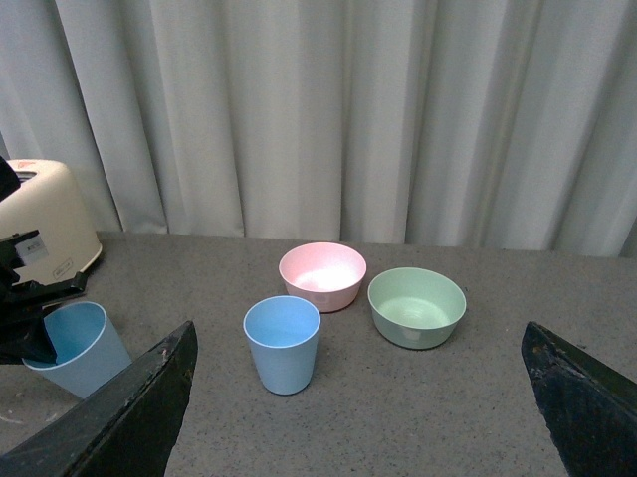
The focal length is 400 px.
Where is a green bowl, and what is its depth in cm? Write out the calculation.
Location: (419, 307)
Endpoints: (371, 308), (465, 308)
Apparent span = 465 - 371 = 94 px
Actual span: about 11.6 cm
Distance from the camera = focal length * actual span / apparent span = 400 * 11.6 / 94 = 49.4 cm
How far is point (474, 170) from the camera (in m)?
0.624
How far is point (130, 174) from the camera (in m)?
0.650
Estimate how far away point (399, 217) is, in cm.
67.2
